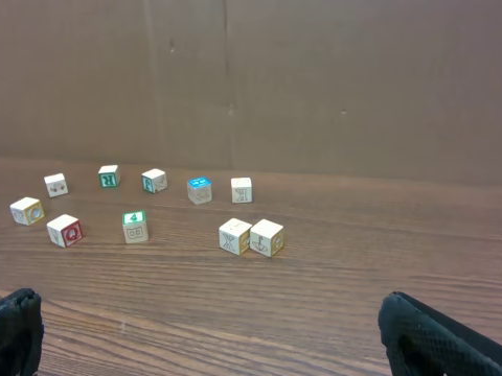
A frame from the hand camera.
[INFO] the white block at pixel [234, 230] lateral side: right
[INFO] depth reading for the white block at pixel [234, 230]: 40.8 cm
